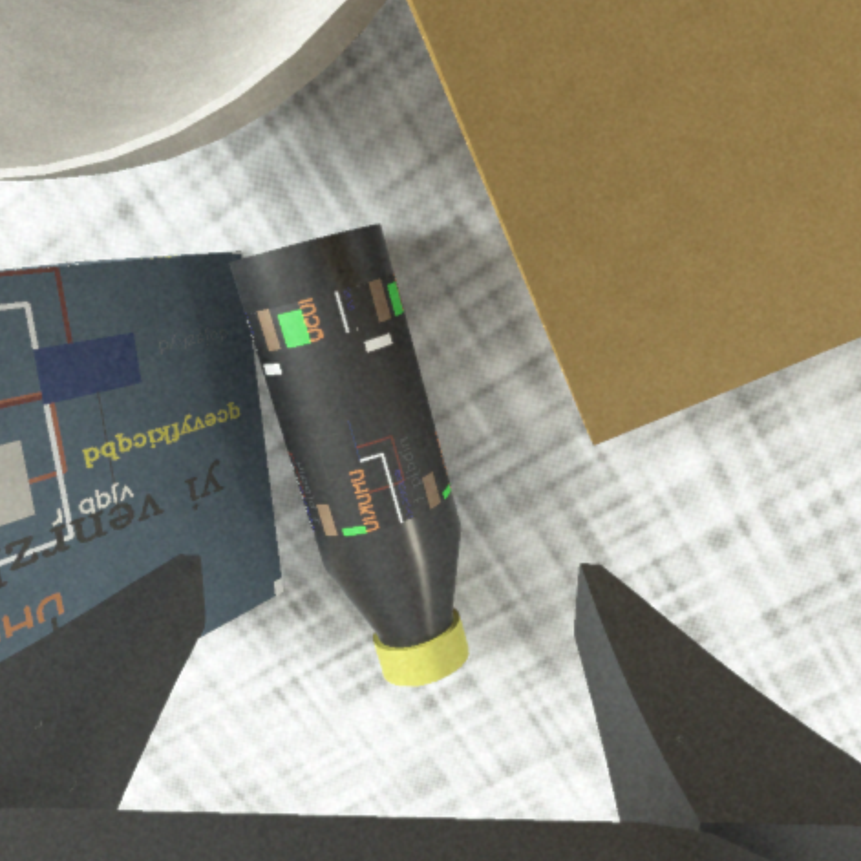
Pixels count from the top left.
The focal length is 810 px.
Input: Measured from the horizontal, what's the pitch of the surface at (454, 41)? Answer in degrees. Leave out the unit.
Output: 56
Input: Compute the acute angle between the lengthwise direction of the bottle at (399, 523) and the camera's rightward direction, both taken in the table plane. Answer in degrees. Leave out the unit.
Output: 75
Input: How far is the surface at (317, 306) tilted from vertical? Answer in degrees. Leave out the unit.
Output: 82
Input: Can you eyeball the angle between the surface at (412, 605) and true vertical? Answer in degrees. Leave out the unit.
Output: 65
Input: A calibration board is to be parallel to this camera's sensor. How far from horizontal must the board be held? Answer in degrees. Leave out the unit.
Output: 15
